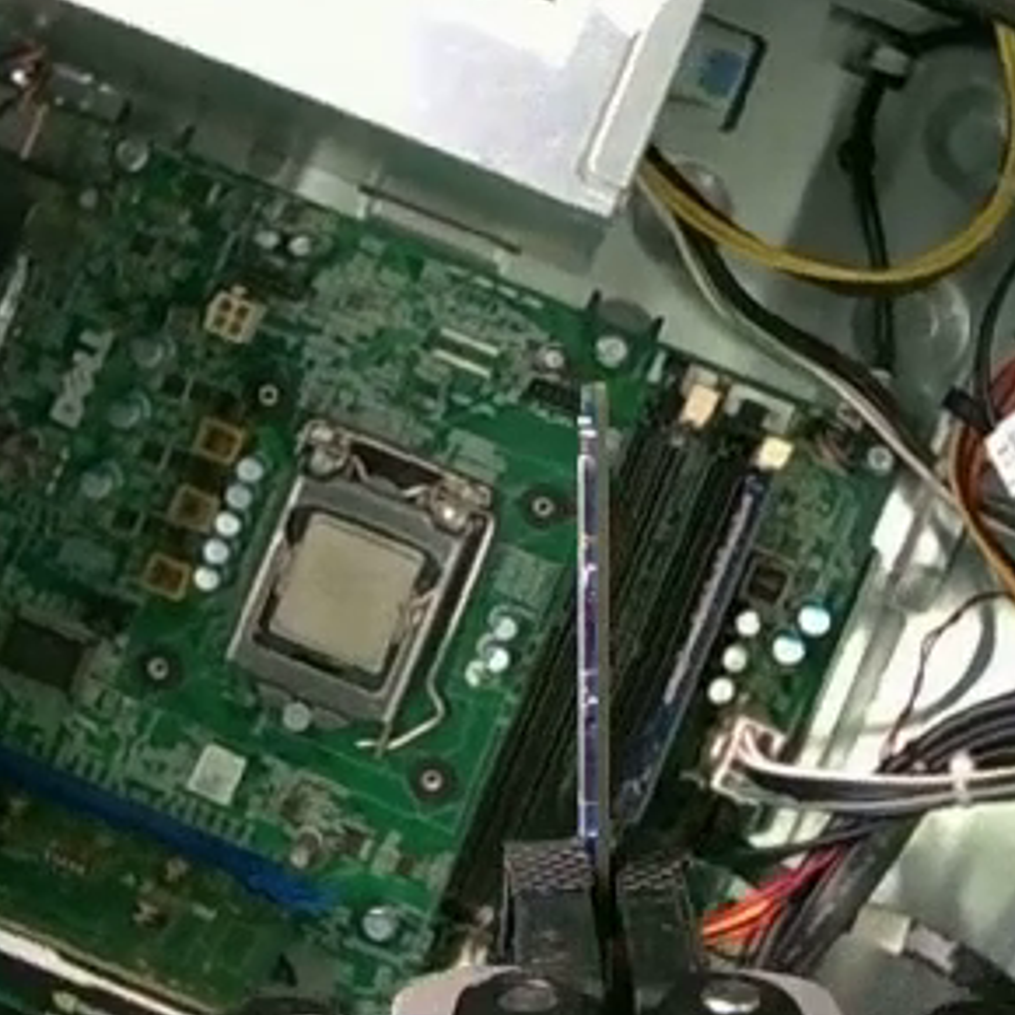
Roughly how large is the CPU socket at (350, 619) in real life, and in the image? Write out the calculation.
Real size ≈ 6.6 cm
Opposite edges: (320, 708), (406, 456)
Size in the image = √((406 - 320)² + (708 - 456)²) = 266 px
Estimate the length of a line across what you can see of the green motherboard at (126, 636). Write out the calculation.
Real size ≈ 17.7 cm
Opposite edges: (0, 921), (317, 207)
Size in the image = √((317 - 0)² + (921 - 207)²) = 781 px
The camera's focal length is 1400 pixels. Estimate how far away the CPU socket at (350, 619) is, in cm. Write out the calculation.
Depth = focal length · real size / size in the image = 1400 · 6.6 / 266 = 34.7 cm
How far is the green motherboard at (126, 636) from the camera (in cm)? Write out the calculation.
Depth = focal length · real size / size in the image = 1400 · 17.7 / 781 = 31.7 cm
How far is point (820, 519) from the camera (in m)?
0.35
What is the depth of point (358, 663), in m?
0.34
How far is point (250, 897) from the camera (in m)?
0.33
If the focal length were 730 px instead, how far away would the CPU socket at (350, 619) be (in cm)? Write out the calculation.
Depth = focal length · real size / size in the image = 730 · 6.6 / 266 = 18.1 cm
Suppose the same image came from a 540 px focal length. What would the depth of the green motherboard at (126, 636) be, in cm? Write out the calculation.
Depth = focal length · real size / size in the image = 540 · 17.7 / 781 = 12.2 cm
